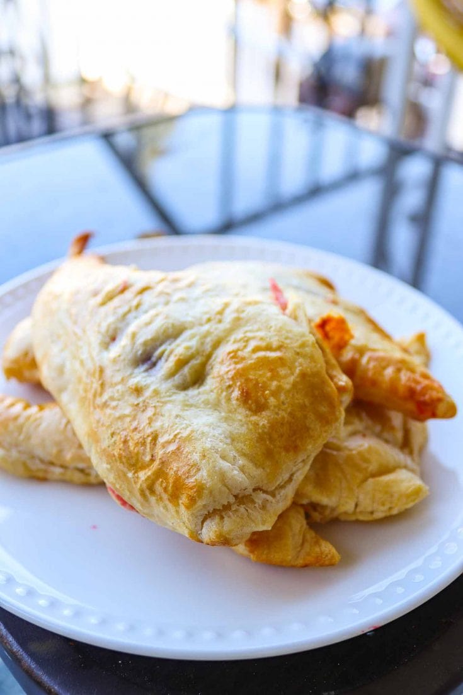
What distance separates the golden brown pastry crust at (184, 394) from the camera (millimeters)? 399 mm.
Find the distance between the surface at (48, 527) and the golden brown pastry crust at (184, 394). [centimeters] 8.0 cm.
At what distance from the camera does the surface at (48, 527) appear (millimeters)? 416 mm.
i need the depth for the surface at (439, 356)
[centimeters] 49.9 cm.
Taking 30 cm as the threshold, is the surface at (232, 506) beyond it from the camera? Yes.
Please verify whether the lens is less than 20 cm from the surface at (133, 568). No.
